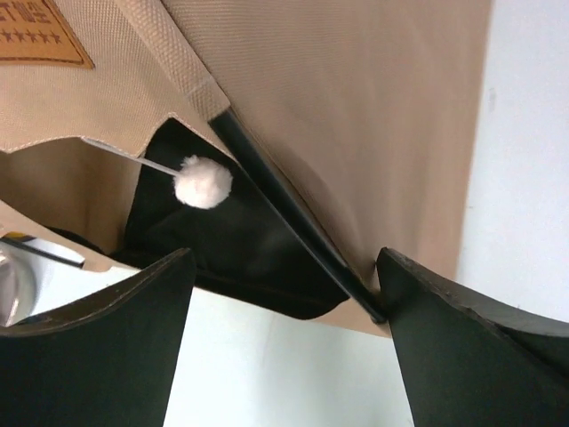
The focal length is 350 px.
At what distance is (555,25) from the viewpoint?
0.332 m

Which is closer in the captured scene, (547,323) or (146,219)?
(547,323)

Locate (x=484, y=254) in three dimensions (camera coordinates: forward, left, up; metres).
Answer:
(0.309, -0.171, -0.043)

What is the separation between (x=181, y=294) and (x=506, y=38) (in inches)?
14.81

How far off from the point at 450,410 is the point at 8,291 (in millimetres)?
528

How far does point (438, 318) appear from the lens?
9.0 centimetres

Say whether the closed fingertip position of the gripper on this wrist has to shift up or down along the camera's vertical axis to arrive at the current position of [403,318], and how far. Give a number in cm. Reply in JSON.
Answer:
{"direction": "down", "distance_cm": 2.1}

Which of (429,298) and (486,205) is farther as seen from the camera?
(486,205)

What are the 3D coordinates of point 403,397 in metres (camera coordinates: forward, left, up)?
(0.330, -0.106, -0.182)

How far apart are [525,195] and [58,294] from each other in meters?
0.536

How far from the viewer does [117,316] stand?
83 mm

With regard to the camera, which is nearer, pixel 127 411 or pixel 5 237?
pixel 127 411

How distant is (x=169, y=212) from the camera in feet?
1.301

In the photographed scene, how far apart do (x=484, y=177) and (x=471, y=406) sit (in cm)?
28.7

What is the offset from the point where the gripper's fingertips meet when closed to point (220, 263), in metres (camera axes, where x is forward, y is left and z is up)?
(0.224, 0.074, -0.044)

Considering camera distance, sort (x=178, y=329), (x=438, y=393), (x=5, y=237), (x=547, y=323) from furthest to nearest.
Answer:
(x=5, y=237), (x=178, y=329), (x=438, y=393), (x=547, y=323)

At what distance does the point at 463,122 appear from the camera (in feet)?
1.042

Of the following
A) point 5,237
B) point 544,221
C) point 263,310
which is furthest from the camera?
point 5,237

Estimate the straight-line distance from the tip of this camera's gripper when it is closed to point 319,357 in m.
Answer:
0.248

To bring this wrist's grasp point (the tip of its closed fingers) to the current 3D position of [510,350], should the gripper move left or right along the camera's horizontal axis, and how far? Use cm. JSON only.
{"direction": "right", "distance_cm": 3.9}

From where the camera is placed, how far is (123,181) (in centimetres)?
38.9

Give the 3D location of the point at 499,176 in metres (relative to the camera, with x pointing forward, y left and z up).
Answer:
(0.317, -0.188, 0.027)

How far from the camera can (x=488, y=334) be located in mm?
67

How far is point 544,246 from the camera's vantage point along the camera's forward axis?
29.9 centimetres

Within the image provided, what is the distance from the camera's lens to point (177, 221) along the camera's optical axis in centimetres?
39.2

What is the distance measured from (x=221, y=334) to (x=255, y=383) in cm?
6.3

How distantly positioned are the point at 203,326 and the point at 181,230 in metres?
0.108
